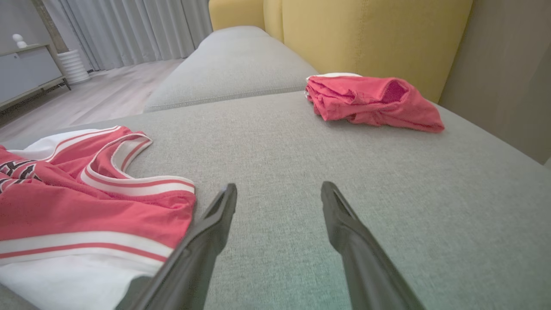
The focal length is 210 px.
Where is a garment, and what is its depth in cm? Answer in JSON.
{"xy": [376, 101], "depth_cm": 25.8}
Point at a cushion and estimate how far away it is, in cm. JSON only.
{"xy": [242, 65], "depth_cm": 68.5}
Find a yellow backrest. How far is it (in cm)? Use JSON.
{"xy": [372, 38], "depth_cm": 50.4}
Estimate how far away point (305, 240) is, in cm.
16.5
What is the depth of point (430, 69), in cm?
55.8
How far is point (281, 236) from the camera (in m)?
0.168
